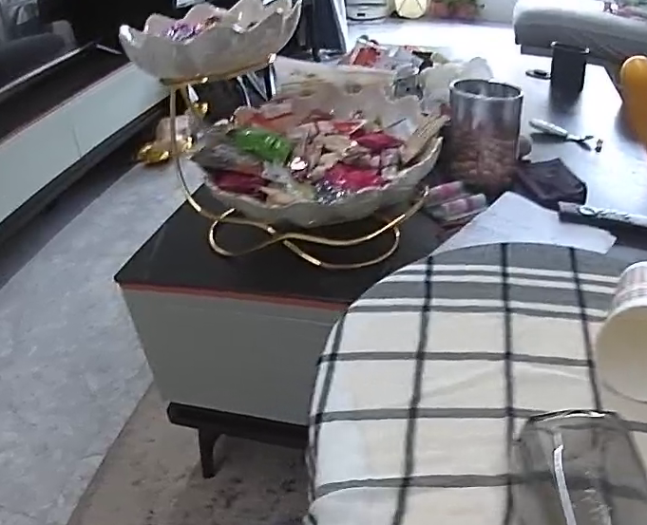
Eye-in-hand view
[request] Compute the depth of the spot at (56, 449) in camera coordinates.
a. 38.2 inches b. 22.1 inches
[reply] a. 38.2 inches
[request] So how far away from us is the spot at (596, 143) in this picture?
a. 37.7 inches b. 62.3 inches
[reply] a. 37.7 inches
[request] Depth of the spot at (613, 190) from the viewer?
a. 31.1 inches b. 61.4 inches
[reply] a. 31.1 inches
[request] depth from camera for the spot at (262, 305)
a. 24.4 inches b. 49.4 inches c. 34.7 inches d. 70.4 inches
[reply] a. 24.4 inches
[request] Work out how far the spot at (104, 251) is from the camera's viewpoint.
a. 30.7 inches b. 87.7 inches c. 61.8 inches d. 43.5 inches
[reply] c. 61.8 inches
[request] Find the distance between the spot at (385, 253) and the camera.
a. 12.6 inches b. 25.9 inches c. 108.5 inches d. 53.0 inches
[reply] b. 25.9 inches
